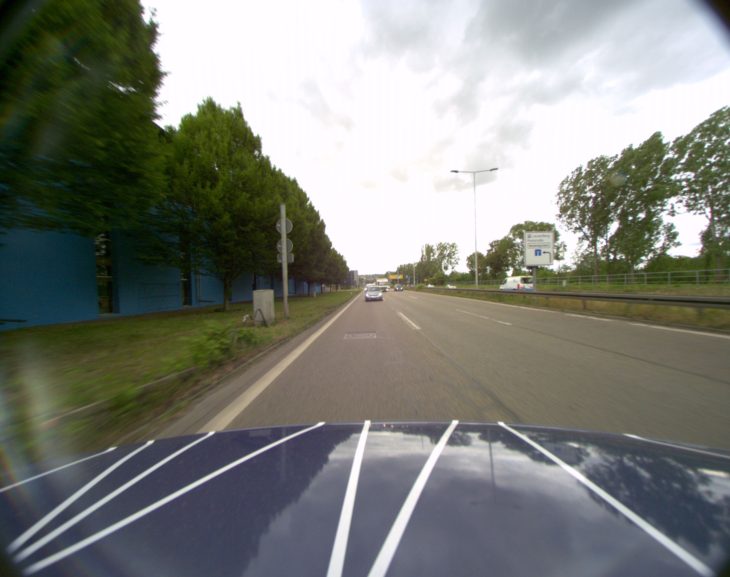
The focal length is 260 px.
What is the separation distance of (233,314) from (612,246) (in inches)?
1845

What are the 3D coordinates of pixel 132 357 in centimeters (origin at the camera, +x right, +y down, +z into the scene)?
(-551, 163, 621)

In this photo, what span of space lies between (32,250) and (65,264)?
4.47 feet

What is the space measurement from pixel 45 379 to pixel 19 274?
37.0ft

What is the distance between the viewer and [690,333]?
6.90 meters

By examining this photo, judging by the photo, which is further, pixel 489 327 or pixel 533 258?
pixel 533 258

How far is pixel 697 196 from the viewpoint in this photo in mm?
22443

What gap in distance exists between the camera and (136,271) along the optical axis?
679 inches

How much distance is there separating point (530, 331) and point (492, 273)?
6625cm

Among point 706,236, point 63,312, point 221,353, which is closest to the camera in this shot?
point 221,353

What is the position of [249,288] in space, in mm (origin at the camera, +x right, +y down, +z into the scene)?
(-14594, 42, 33027)

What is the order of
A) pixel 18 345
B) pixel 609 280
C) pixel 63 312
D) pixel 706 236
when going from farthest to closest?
pixel 609 280 → pixel 706 236 → pixel 63 312 → pixel 18 345

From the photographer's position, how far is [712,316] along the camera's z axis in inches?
283

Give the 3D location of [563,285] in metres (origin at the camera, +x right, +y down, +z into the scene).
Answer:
(31.59, -0.42, 40.71)

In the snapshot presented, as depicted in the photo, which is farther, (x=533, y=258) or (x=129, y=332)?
(x=533, y=258)

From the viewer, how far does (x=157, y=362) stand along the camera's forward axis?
19.8 ft

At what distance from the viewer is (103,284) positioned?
1619cm

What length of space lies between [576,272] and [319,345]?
168 ft

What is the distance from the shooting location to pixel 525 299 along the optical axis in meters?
15.4

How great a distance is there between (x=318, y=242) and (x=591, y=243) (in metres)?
38.1

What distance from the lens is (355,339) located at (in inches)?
337

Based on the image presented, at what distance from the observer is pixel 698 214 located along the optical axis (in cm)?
2399
